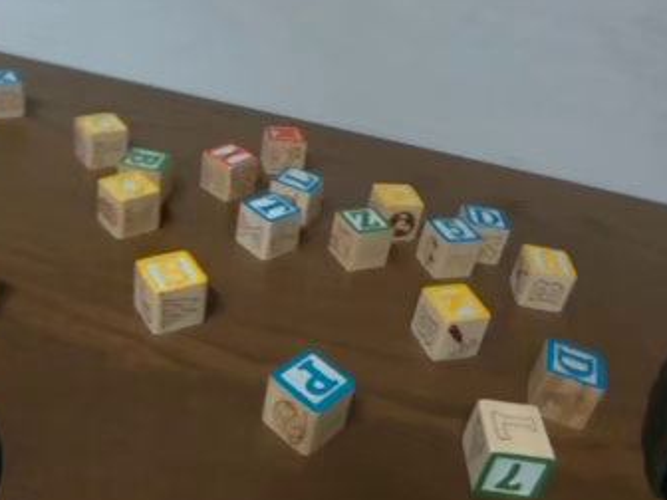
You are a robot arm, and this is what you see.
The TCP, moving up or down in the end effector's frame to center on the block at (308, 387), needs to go 122 millimeters down.
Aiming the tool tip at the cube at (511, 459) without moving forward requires 85 millimeters right and 145 millimeters down.
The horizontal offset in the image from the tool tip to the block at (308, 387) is 5 millimeters left.
